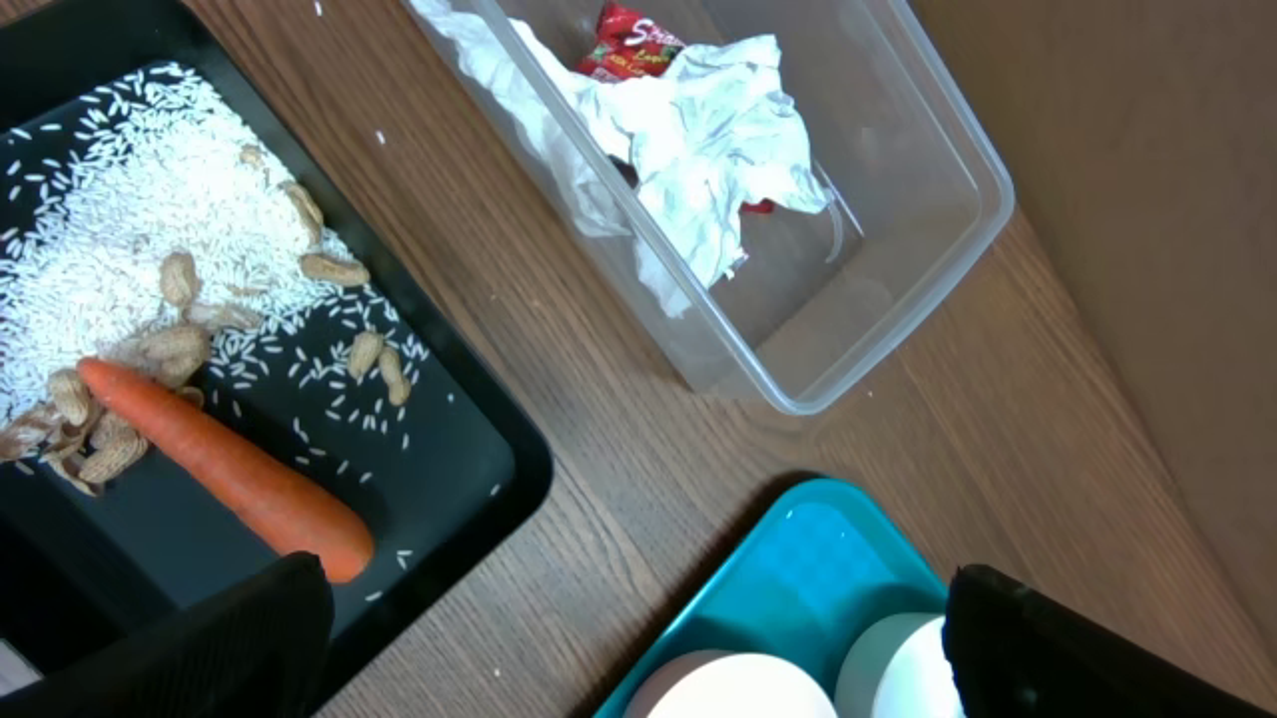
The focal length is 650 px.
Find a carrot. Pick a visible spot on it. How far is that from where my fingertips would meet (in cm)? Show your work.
Where the fingertips would meet: at (634, 591), depth: about 9.5 cm
Carrot: at (290, 511), depth: about 26.4 cm
Ahead = object depth - fingertip depth = 26.4 - 9.5 = 16.9 cm
Right of the fingertips: about -14.3 cm
Down from the fingertips: about 2.8 cm
Distance = sqrt(ahead^2 + right^2 + down^2) = sqrt(16.9^2 + (-14.3)^2 + 2.8^2) = 22.3 cm
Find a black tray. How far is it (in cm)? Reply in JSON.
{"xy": [112, 559], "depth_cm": 26.3}
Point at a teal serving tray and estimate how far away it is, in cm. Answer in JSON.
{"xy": [823, 571], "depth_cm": 38.6}
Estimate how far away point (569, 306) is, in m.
0.346
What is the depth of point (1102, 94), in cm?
39.6
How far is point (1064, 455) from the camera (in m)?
0.470
